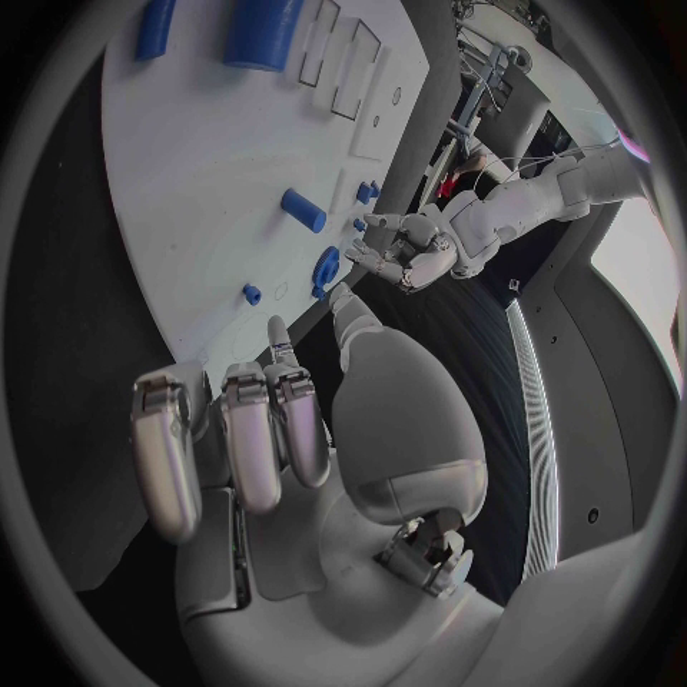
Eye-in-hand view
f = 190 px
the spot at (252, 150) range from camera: 4 inches
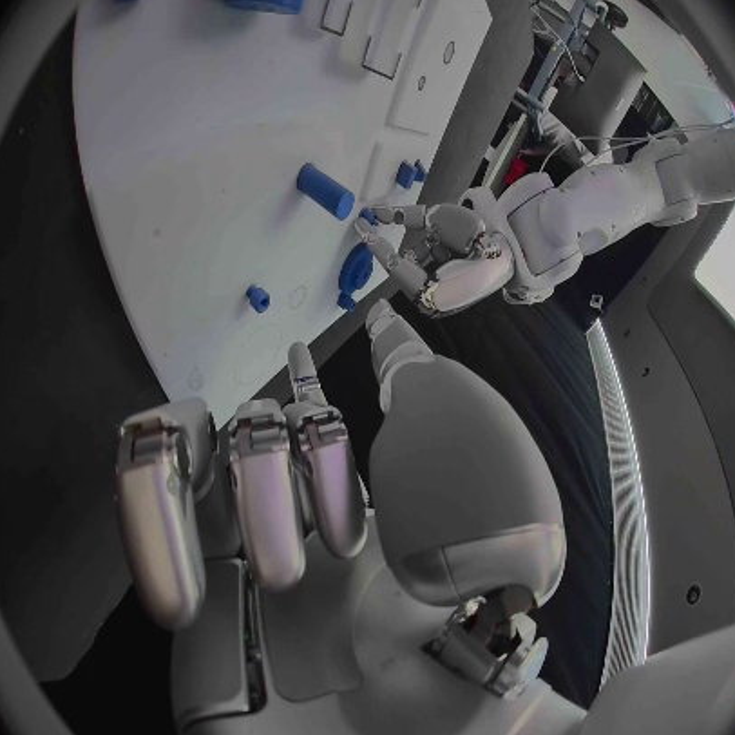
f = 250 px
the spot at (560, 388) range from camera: 55 inches
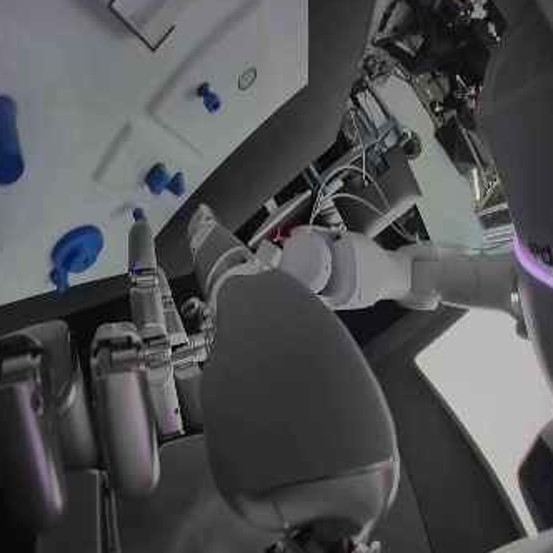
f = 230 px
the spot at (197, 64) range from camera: 5 inches
